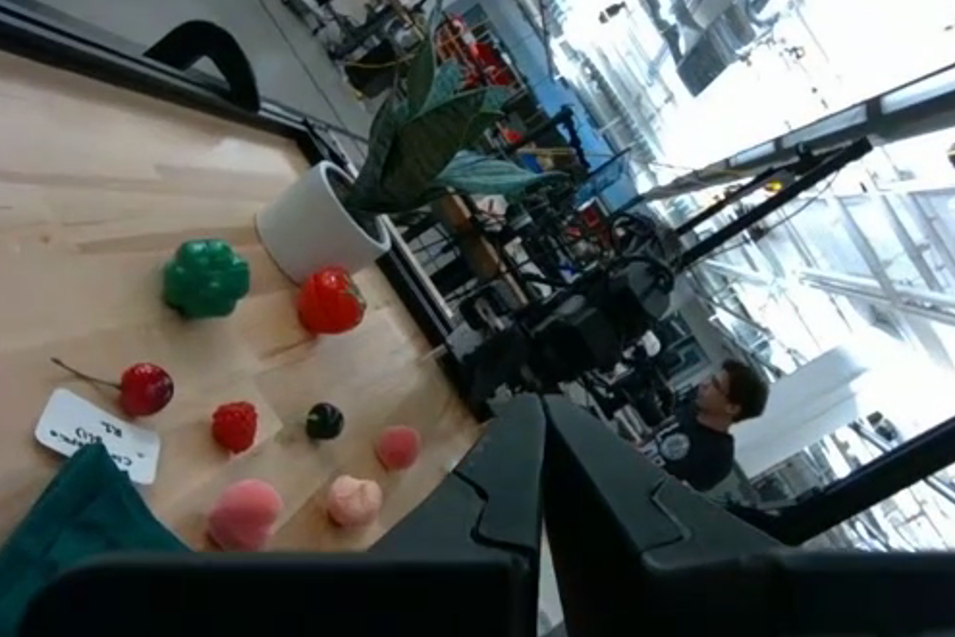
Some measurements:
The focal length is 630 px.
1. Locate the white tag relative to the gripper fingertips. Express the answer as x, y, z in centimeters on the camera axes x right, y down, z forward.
(-18.7, 2.6, 15.3)
